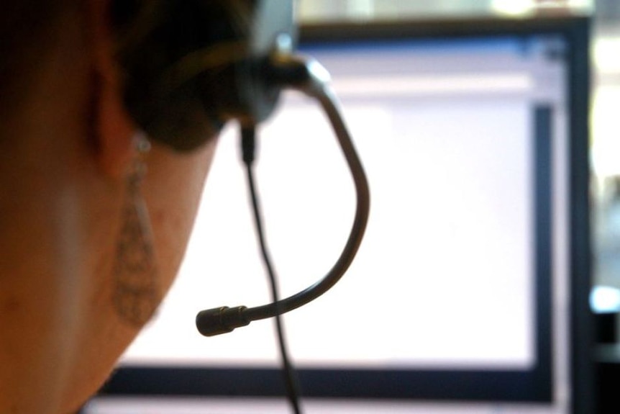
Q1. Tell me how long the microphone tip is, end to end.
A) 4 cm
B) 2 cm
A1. B

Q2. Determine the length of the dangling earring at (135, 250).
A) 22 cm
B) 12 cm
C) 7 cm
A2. C

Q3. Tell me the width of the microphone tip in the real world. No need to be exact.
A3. 1 cm.

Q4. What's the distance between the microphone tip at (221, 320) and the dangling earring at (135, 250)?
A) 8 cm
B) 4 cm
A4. B

